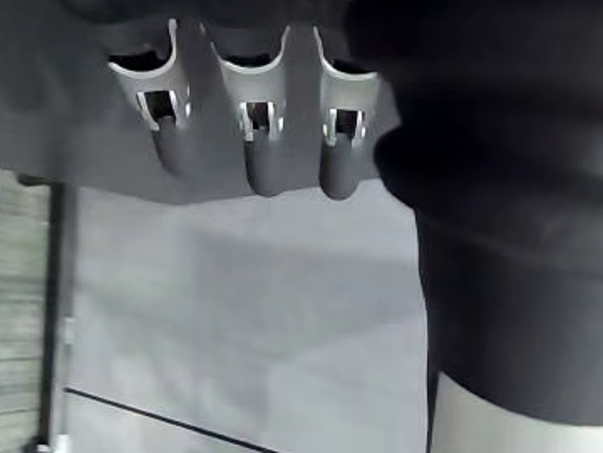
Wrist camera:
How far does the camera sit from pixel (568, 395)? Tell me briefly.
Roughly 6.2 cm from the viewpoint.
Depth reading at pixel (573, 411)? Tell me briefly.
Estimated at 6.3 cm.
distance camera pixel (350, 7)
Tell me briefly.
The camera is 6.4 cm from pixel (350, 7).
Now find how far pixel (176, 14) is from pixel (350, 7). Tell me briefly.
About 2.6 cm apart.
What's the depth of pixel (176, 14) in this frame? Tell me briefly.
Roughly 7.5 cm from the viewpoint.
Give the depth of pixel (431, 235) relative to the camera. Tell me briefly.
Around 7.4 cm.
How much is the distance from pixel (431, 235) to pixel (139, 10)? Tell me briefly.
Close to 5.1 cm.
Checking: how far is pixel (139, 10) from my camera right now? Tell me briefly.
About 7.5 cm.
